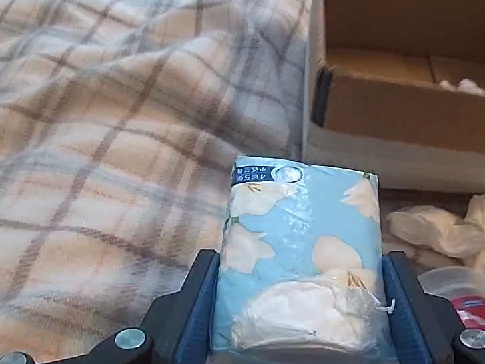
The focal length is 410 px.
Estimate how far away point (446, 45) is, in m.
0.393
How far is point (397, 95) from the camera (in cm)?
21.1
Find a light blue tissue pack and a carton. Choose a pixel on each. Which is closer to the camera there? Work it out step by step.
Light blue tissue pack: pixel (299, 223), depth ≈ 11.8 cm
Carton: pixel (399, 24), depth ≈ 37.6 cm
Comparison: 11.8 < 37.6
Closer to the camera: light blue tissue pack
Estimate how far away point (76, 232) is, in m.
0.159
